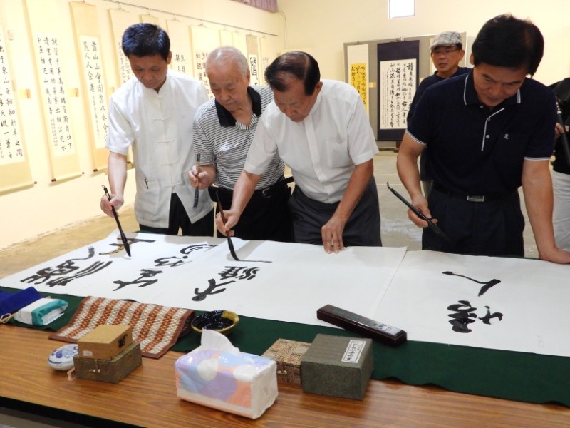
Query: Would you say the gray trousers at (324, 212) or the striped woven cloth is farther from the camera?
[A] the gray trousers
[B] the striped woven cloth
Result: A
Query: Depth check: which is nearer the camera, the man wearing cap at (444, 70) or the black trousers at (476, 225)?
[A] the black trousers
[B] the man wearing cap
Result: A
